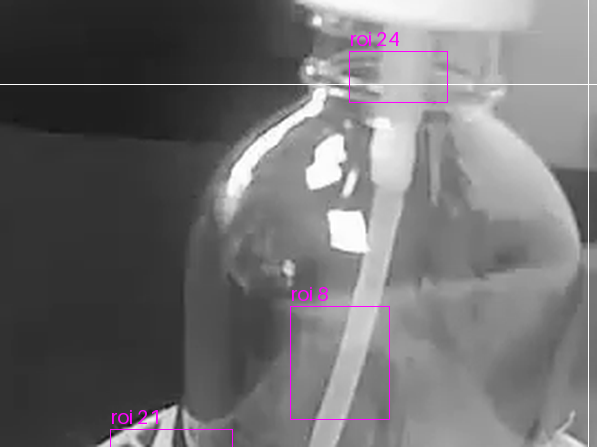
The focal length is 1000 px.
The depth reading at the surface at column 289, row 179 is 9.8 centimeters.
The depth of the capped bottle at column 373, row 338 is 9.3 centimeters.
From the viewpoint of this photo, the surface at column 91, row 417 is 29.9 centimeters away.
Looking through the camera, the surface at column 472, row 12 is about 8.7 centimeters away.
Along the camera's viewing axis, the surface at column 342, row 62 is 9.3 centimeters out.
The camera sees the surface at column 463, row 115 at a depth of 9.5 centimeters.
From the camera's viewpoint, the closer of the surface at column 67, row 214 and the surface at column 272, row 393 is the surface at column 272, row 393.
